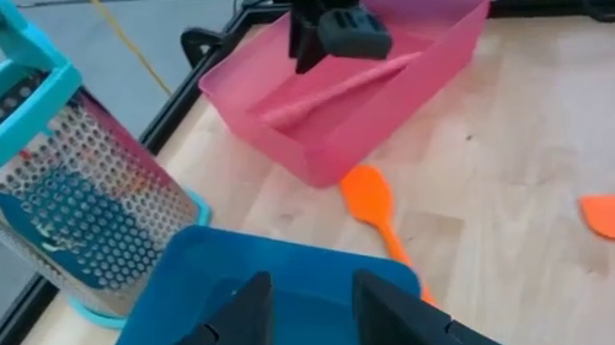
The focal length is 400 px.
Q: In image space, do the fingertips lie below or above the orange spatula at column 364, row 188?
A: below
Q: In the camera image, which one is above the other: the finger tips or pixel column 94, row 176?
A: pixel column 94, row 176
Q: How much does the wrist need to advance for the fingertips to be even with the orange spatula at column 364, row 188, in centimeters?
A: 26.1 centimeters
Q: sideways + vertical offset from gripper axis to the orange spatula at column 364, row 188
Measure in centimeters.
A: right 7.6 centimeters and down 4.8 centimeters
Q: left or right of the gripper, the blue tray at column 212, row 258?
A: left
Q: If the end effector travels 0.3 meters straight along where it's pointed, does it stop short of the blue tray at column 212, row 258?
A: no
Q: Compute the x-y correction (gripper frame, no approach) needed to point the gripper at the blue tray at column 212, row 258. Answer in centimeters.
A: left 6.0 centimeters and down 9.3 centimeters
